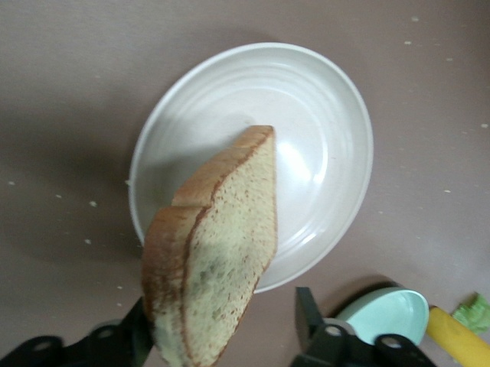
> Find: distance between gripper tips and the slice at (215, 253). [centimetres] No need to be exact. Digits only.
4
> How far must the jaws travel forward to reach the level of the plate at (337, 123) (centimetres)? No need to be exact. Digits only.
9
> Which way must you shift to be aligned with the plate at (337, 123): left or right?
right
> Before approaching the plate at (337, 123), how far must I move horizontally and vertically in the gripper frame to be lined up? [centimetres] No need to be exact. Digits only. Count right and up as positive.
(8, 11)
